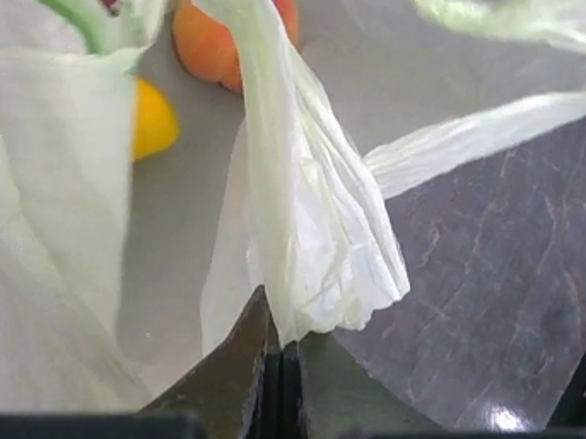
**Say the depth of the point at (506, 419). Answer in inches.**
21.0in

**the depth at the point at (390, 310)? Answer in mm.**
498mm

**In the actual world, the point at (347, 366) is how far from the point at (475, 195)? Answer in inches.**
19.2in

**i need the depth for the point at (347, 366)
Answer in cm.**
9.9cm

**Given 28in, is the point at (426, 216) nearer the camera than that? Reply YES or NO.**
YES

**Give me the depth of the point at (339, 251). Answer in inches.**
4.7in

